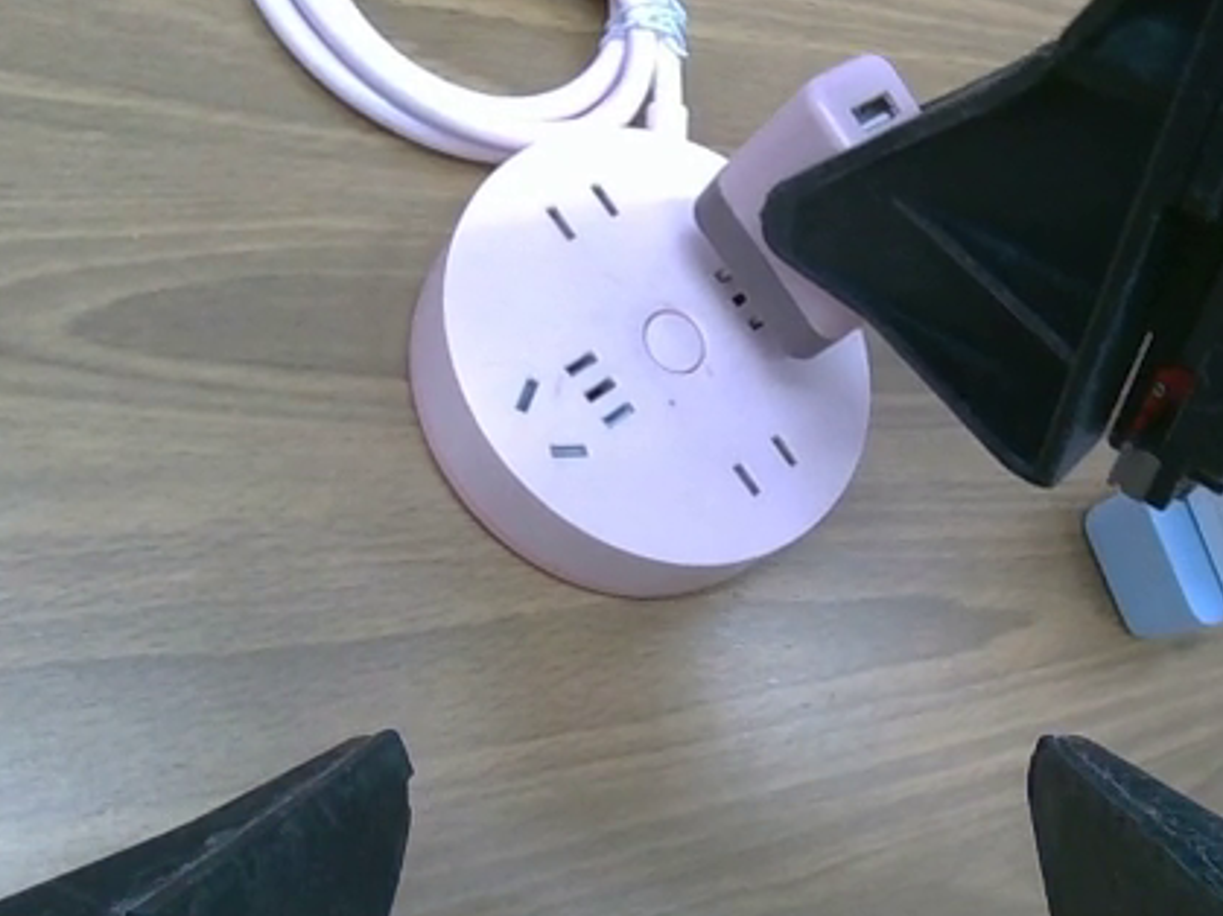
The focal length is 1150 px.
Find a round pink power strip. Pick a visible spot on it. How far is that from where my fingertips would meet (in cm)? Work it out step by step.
Where the fingertips would meet: pixel (719, 756), depth ≈ 14.9 cm
Round pink power strip: pixel (617, 418), depth ≈ 23.4 cm
Ahead = object depth − fingertip depth = 23.4 − 14.9 = 8.5 cm
Right of the fingertips ≈ -2.4 cm
Down from the fingertips ≈ -6.0 cm
Total distance = √(ahead² + right² + down²) = √(8.5² + (-2.4)² + (-6.0)²) = 10.7 cm
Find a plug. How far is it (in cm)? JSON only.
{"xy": [850, 103], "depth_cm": 20.3}
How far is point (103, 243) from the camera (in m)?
0.220
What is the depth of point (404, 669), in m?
0.232
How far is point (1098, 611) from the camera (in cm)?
33.2
